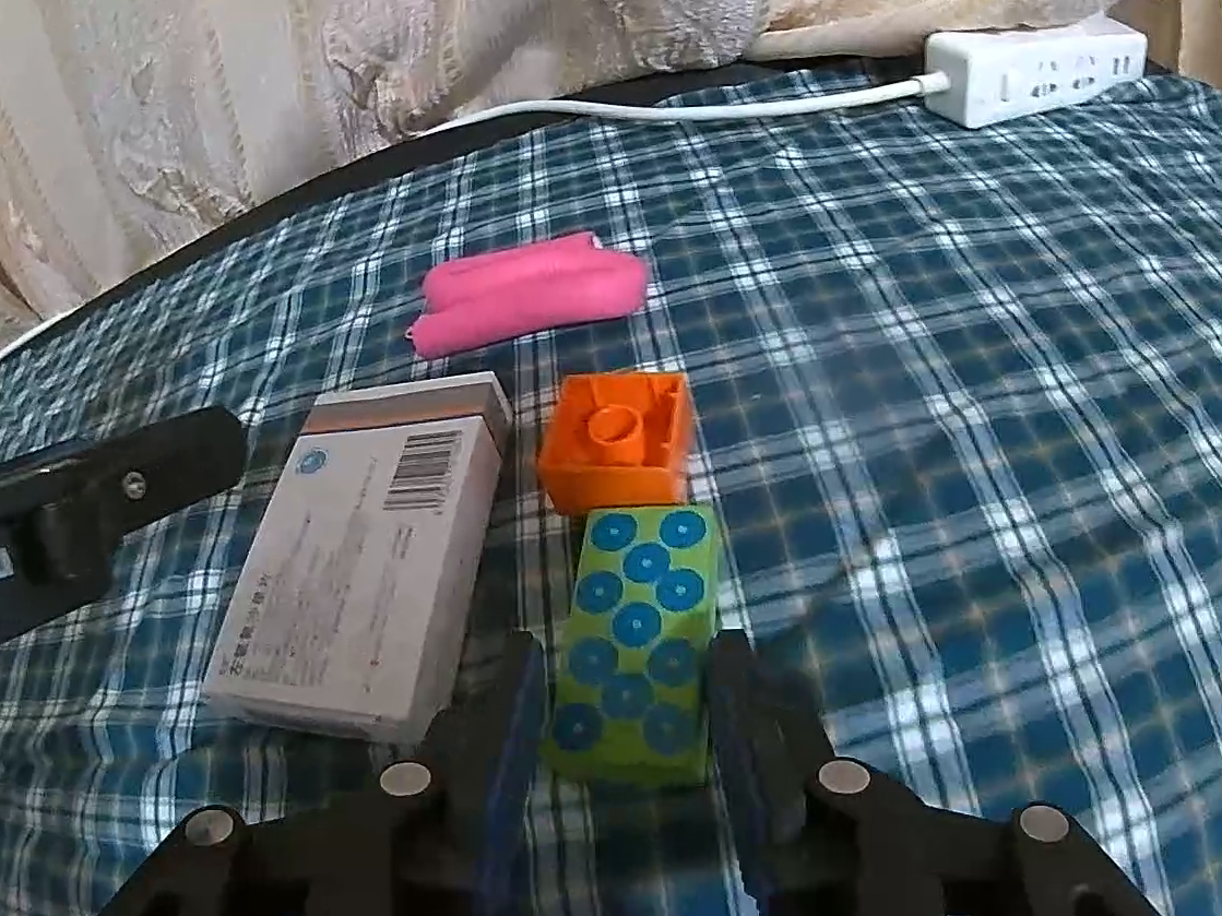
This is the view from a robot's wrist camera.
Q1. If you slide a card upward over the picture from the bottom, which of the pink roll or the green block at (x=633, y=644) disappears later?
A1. The pink roll.

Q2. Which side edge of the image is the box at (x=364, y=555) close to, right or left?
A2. Left.

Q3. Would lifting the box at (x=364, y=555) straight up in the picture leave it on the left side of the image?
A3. Yes.

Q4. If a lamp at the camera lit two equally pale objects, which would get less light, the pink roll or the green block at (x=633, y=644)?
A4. The pink roll.

